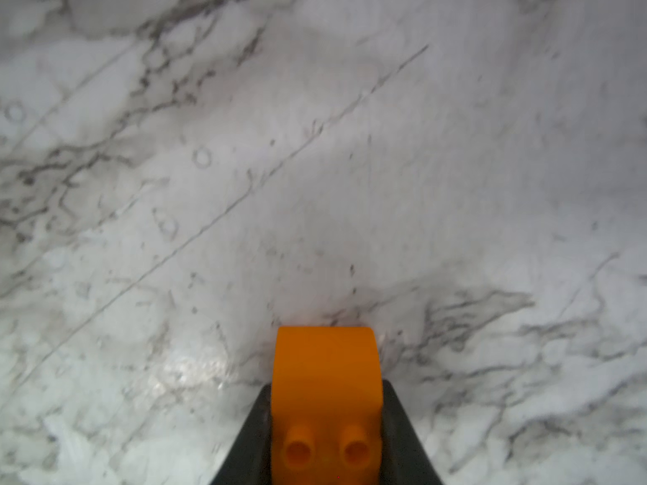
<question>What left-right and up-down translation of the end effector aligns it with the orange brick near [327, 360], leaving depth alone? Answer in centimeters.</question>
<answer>Approximately 0.1 centimeters right and 2.4 centimeters up.</answer>
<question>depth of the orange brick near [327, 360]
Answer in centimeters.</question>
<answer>Somewhere near 8.1 centimeters.</answer>
